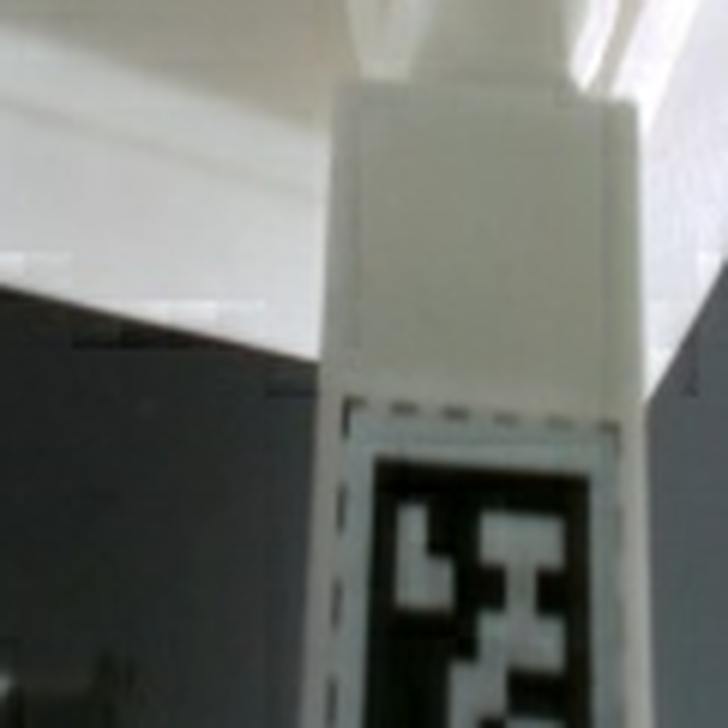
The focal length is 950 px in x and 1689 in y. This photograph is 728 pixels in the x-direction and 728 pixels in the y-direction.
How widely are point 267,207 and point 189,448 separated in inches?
3.33

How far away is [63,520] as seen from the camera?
219 mm

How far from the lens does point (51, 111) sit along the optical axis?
0.392ft

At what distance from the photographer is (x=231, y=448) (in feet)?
0.68

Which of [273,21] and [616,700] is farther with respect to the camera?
[273,21]

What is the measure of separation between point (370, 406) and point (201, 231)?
0.05 meters

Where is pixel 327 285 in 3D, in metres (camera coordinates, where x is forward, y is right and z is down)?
(0.091, -0.003, -0.004)

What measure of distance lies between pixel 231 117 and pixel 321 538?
0.04 meters

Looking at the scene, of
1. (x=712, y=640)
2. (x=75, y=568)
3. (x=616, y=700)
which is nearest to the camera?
(x=616, y=700)

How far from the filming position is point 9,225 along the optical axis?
0.13m

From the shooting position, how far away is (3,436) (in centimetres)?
20.3

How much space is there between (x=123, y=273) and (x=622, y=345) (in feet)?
0.24

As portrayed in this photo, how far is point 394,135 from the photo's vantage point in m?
0.09

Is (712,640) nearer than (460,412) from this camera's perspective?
No

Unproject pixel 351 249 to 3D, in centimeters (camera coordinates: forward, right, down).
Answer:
(9.2, -0.1, -0.6)

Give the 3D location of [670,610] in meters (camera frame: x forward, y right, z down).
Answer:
(0.245, 0.080, 0.037)

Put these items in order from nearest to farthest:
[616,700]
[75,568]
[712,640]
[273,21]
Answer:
[616,700], [273,21], [75,568], [712,640]

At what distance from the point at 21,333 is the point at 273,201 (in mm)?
81

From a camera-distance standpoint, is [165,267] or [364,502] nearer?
[364,502]

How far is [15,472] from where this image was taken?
0.21 metres

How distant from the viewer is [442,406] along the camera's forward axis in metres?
0.09

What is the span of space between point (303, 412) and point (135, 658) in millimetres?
74

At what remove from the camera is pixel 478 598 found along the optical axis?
0.09 meters
